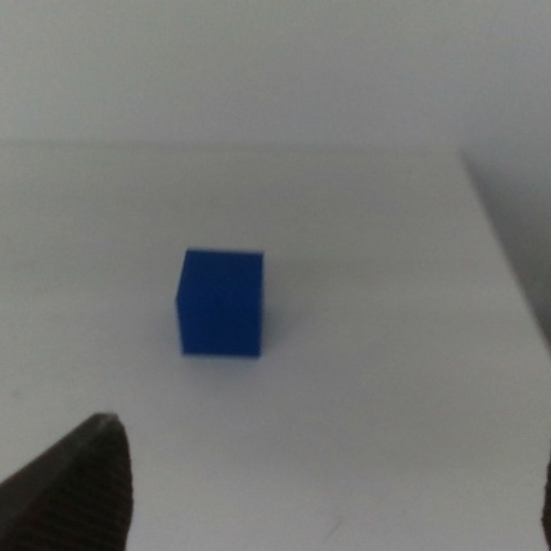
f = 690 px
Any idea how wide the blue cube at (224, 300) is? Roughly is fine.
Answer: 2 in
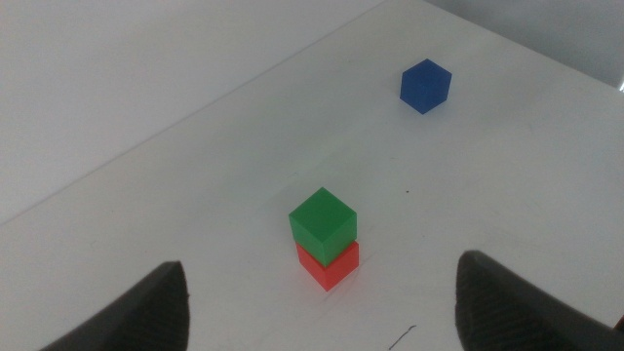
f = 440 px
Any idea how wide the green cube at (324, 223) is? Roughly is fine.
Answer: 3 in
